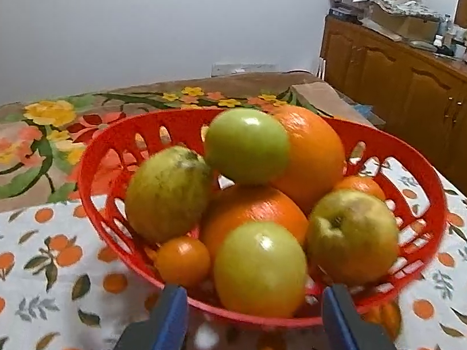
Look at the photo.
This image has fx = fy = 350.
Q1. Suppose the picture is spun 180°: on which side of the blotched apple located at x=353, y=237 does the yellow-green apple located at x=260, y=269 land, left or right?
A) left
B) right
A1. B)

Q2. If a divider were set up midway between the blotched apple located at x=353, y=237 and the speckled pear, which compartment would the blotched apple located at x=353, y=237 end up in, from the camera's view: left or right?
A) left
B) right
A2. B)

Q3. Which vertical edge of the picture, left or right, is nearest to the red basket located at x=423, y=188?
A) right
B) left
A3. A)

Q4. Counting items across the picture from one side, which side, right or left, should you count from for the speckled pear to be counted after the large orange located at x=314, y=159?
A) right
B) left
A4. A)

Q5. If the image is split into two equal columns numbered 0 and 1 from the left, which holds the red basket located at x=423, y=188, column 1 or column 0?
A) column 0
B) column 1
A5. B)

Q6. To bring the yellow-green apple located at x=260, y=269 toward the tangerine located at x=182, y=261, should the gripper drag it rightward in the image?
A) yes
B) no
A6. B)

